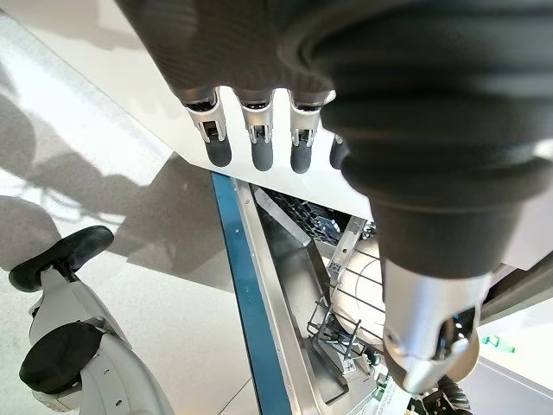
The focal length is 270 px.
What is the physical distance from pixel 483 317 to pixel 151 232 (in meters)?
0.83

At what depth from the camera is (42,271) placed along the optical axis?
54.7 centimetres

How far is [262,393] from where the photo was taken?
0.41 meters

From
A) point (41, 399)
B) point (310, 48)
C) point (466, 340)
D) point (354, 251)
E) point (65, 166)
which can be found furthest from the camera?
point (65, 166)

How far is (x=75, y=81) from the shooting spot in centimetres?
52.9

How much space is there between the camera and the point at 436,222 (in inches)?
2.40

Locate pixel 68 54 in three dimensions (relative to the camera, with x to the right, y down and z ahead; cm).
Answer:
(-34.1, -26.9, 43.0)

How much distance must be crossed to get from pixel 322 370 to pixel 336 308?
13.8cm

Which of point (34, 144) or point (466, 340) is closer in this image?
point (466, 340)

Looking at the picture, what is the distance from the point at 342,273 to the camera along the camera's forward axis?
461 mm

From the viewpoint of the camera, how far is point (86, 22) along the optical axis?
320 millimetres

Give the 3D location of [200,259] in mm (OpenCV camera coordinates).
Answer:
(-268, 120, 879)

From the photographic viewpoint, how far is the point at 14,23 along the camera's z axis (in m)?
0.44

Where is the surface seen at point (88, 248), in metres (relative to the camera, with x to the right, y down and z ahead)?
(-0.437, 0.058, 0.613)

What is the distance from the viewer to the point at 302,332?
0.47 meters

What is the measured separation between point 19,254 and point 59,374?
1.360 feet

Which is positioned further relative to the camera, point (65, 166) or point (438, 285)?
point (65, 166)

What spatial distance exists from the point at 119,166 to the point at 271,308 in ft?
1.57

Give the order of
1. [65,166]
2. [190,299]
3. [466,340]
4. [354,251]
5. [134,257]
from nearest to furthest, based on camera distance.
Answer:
[466,340]
[354,251]
[65,166]
[134,257]
[190,299]

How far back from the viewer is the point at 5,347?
57.9 centimetres

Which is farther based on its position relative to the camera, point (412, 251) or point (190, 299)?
point (190, 299)

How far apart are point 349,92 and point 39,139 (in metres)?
0.68

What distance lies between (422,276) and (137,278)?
2.652 ft
